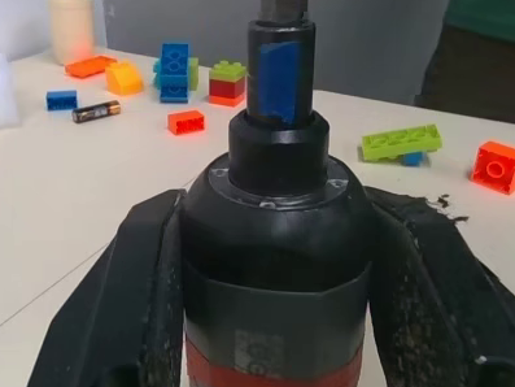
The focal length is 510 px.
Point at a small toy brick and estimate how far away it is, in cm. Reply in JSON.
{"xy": [498, 164], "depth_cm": 38.5}
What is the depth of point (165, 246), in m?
0.076
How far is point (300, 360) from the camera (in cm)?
8.1
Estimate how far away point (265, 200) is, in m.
0.079
